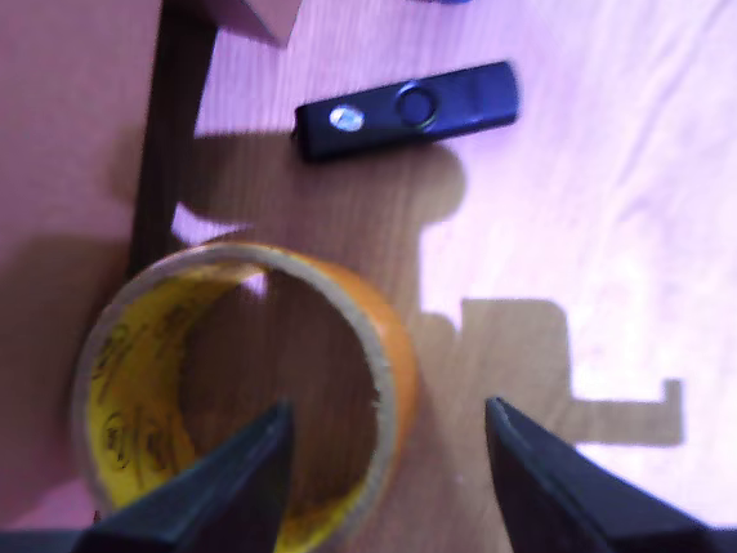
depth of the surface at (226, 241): 7.9 inches
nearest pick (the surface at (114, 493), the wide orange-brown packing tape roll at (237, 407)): the surface at (114, 493)
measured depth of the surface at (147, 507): 3.4 inches
